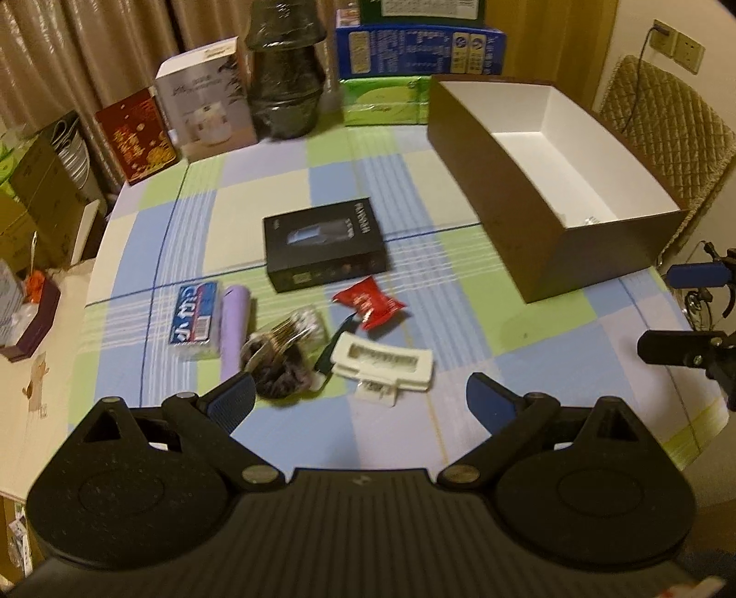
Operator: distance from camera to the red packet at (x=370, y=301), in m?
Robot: 0.328 metres
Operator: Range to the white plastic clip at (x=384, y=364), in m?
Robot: 0.295 metres
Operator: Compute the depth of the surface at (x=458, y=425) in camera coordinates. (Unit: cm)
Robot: 28.0 centimetres
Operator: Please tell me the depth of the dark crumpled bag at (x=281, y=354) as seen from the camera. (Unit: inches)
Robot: 11.2 inches
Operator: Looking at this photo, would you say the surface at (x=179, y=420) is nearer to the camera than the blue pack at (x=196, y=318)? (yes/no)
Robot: yes
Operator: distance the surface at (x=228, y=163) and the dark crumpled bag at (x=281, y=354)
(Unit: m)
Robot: 0.395 metres
